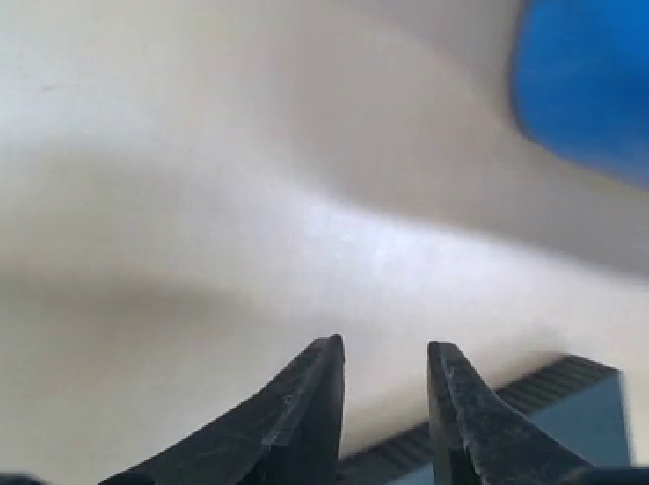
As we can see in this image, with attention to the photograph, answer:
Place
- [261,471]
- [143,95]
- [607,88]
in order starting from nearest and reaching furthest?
[261,471]
[607,88]
[143,95]

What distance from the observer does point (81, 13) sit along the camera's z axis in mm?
179

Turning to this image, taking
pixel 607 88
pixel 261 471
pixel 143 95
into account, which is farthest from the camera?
pixel 143 95

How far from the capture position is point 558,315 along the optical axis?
24.1cm

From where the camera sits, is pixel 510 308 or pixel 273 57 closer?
pixel 273 57

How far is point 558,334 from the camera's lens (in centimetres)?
24.2

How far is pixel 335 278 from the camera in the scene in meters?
0.208

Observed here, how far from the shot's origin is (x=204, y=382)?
19.6cm

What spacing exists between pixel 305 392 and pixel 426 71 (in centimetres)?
13.5

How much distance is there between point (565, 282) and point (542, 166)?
0.043 m

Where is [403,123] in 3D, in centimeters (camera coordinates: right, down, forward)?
(2.5, -3.6, 21.3)

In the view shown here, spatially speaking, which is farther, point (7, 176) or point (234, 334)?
point (234, 334)

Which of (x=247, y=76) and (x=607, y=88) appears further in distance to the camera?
(x=247, y=76)

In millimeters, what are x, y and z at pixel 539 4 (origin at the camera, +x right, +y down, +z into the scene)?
(65, -72, 205)

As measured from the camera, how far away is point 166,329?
0.629 feet

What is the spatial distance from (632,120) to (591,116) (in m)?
0.019

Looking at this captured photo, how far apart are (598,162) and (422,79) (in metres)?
0.060

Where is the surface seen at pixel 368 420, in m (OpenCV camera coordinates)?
(0.014, 0.057, 0.216)

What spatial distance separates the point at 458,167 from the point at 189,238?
8.8cm

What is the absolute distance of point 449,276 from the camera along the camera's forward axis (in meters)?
0.223

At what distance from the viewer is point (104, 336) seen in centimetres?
18.6

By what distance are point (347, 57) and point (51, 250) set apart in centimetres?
9.6

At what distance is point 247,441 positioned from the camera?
90 mm
